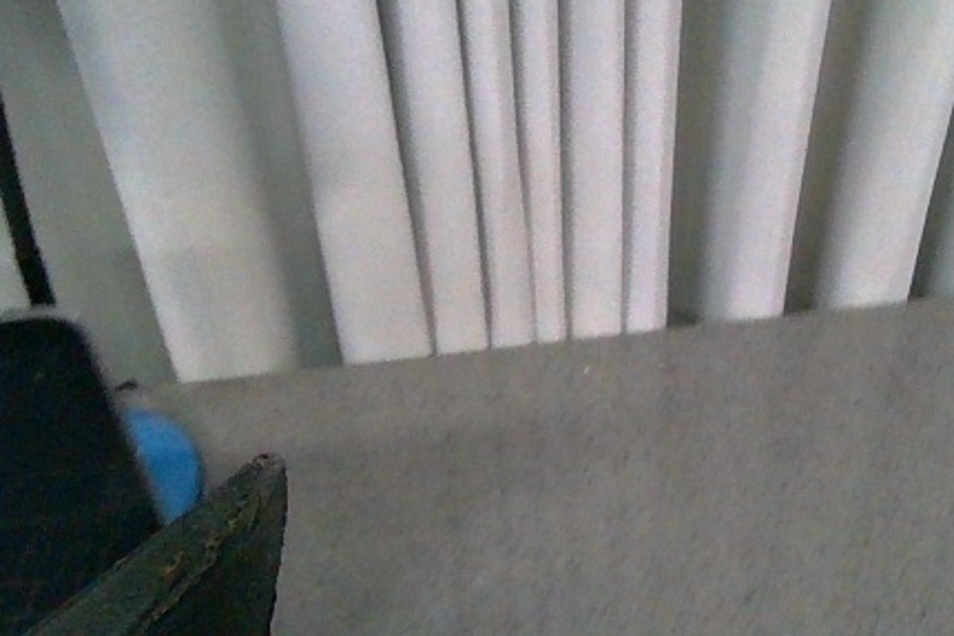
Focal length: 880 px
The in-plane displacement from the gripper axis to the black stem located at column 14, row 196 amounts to 25.7 centimetres to the left and 9.3 centimetres down.
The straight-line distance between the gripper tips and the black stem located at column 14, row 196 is 39.4 centimetres.
